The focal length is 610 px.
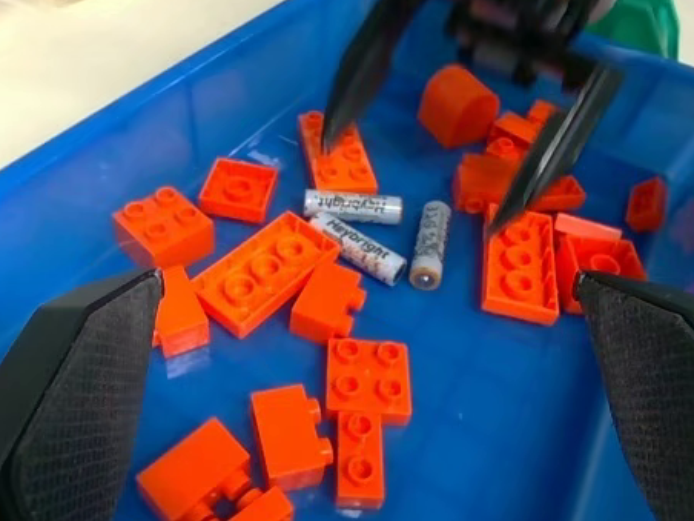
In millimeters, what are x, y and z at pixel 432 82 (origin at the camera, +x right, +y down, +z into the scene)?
(46, -97, 327)

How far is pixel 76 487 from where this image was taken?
0.216ft

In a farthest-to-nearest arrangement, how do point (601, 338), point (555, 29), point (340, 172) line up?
point (340, 172) > point (555, 29) > point (601, 338)

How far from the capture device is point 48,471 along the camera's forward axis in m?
0.061

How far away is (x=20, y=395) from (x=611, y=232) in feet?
0.866

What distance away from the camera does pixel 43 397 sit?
61mm

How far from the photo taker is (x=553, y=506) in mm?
204

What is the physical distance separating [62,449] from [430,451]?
16.7 centimetres

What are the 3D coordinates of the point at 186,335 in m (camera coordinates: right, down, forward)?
(-0.059, 0.027, 0.219)

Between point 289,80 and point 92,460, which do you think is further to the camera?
point 289,80

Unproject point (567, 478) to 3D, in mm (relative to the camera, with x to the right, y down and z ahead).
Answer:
(75, 75, 211)

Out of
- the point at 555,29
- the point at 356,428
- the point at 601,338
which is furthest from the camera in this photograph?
the point at 555,29

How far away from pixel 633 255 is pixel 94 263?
0.739 feet

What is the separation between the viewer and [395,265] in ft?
0.828

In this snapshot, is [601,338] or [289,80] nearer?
[601,338]

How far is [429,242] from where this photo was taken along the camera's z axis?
0.264 meters

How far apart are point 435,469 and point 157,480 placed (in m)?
0.092

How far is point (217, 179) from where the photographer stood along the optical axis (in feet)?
0.917

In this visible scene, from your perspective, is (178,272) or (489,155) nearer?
(178,272)

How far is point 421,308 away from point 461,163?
89 mm

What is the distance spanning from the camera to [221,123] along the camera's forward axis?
0.287m

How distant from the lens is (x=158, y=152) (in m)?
0.254

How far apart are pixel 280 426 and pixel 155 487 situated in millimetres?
42
